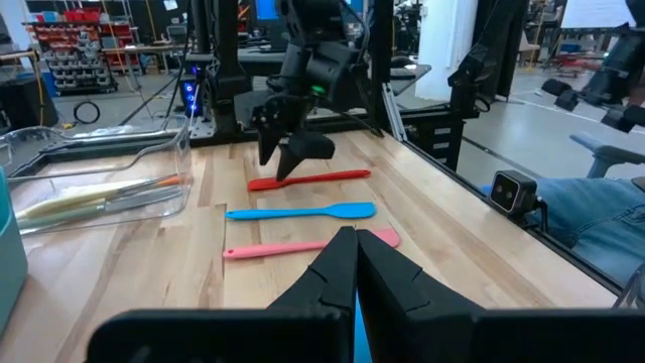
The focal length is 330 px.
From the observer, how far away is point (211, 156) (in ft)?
1.679

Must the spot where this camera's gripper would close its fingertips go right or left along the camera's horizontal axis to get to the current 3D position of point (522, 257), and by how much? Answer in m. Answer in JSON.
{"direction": "right", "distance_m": 0.171}

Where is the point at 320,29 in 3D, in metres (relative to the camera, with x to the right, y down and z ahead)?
(-0.005, -0.177, 0.371)

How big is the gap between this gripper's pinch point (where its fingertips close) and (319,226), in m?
0.245

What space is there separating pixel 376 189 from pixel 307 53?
0.183 metres

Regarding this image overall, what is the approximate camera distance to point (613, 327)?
0.035m

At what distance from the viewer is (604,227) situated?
41.2cm

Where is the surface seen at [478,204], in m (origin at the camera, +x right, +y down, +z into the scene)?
(0.173, 0.022, 0.368)

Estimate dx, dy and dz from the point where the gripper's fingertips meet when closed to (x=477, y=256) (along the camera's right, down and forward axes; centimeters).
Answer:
(13.1, 4.8, 19.2)

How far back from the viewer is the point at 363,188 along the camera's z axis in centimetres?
41.0

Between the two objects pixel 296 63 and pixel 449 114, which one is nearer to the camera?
pixel 296 63

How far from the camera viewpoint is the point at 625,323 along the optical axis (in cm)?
3.5

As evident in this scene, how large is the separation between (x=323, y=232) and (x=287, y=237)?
0.037 metres

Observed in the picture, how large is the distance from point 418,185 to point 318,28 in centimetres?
22.0

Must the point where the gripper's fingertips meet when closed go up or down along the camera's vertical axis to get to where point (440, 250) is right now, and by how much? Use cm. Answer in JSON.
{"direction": "down", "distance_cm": 4.4}

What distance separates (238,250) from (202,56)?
17.69 inches

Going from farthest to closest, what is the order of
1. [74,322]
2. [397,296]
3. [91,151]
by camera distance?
[91,151] > [74,322] > [397,296]

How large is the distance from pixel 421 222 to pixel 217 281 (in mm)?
213

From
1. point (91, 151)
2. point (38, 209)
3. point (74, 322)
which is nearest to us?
point (74, 322)

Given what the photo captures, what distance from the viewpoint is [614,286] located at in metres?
0.268

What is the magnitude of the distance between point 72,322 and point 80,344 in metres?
0.028

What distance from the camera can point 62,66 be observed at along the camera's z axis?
11.158 ft

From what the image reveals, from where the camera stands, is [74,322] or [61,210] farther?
[61,210]

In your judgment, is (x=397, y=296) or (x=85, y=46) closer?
(x=397, y=296)

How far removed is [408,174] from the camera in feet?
1.410

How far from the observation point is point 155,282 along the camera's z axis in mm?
298

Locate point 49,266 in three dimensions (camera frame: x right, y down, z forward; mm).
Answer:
(-277, 82, 325)
